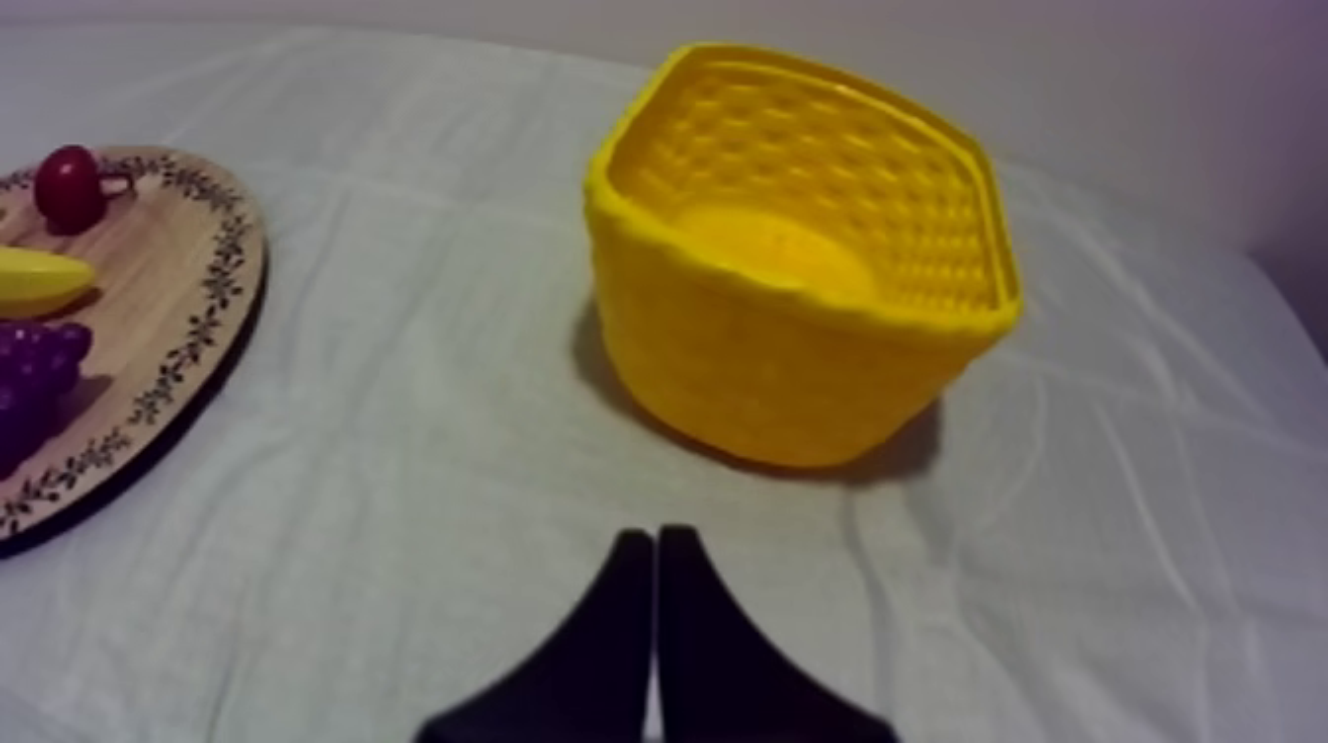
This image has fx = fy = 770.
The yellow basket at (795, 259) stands 11 centimetres high.
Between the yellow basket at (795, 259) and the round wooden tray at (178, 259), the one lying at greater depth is the yellow basket.
